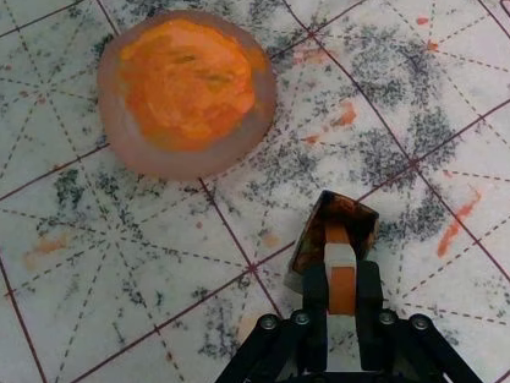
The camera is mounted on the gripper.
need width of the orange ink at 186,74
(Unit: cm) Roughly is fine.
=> Roughly 7 cm
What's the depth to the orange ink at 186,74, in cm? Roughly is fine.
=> Roughly 26 cm
